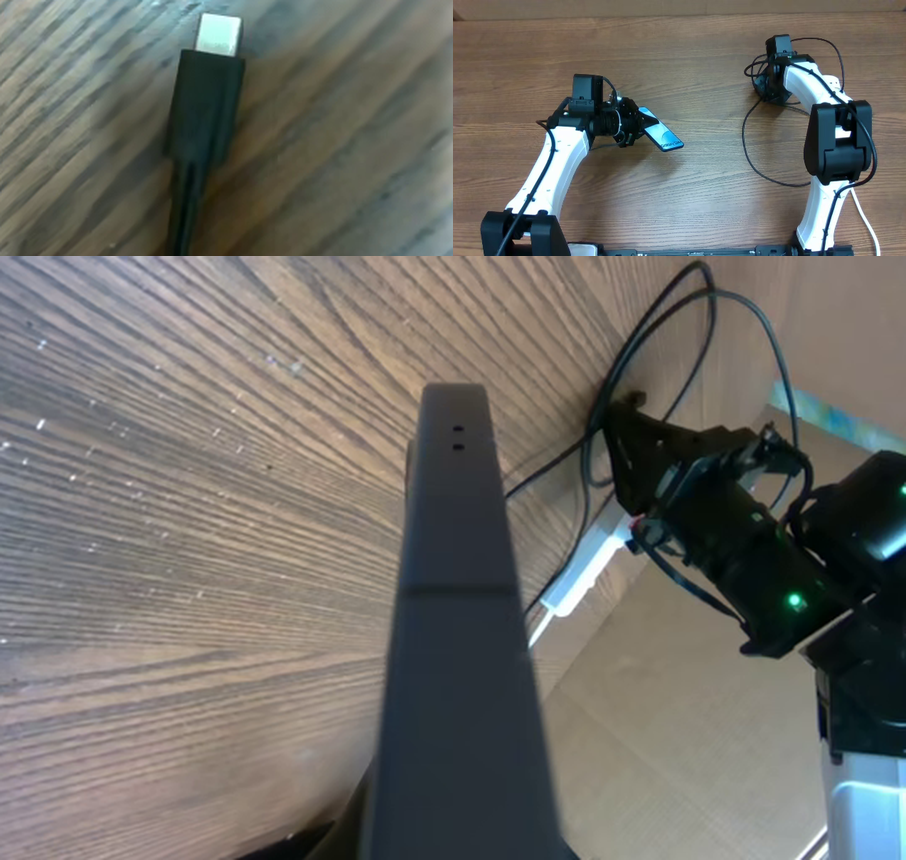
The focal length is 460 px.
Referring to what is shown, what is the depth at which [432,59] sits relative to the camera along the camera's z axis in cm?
9.0

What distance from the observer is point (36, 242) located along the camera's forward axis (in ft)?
0.31

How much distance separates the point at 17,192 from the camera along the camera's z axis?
0.09 m

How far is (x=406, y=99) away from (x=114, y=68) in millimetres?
56

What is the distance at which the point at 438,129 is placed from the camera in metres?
0.09

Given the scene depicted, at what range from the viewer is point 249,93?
0.09m

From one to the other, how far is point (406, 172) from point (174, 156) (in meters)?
0.04

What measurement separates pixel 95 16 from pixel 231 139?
0.117 feet

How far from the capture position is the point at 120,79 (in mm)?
91

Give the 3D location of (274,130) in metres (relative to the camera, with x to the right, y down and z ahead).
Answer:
(0.009, 0.001, 0.092)

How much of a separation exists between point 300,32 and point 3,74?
60 mm

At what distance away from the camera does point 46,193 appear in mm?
93

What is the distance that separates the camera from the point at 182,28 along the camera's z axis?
9.0 cm

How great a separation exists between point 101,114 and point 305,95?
0.04 m

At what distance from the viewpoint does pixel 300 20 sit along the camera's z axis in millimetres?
90

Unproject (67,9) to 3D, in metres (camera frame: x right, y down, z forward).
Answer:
(-0.031, -0.023, 0.090)

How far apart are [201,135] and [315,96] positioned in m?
0.02

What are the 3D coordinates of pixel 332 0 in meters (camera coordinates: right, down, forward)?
(0.019, -0.023, 0.089)
